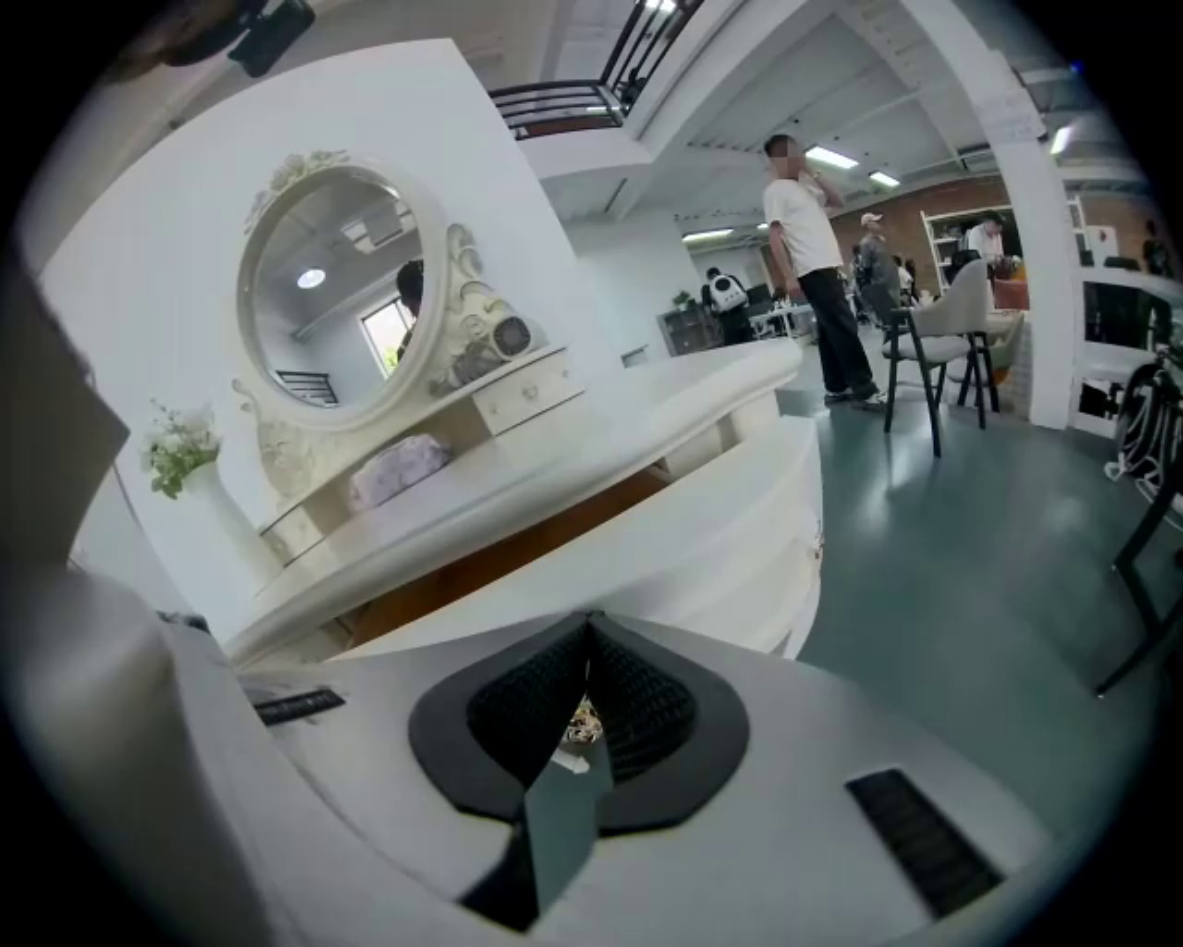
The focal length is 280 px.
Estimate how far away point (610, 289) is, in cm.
298.2
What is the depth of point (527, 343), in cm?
38.7
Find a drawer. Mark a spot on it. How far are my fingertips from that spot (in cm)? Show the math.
Where the fingertips would meet: at (576, 604), depth ~ 10.7 cm
Drawer: at (544, 383), depth ~ 41.7 cm
Forward = object depth - fingertip depth = 41.7 - 10.7 = 31.0 cm
Right of the fingertips ~ -6.9 cm
Down from the fingertips ~ -19.2 cm
Distance = sqrt(forward**2 + right**2 + down**2) = sqrt(31.0**2 + (-6.9)**2 + (-19.2)**2) = 37.1 cm
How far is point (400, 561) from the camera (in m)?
0.153
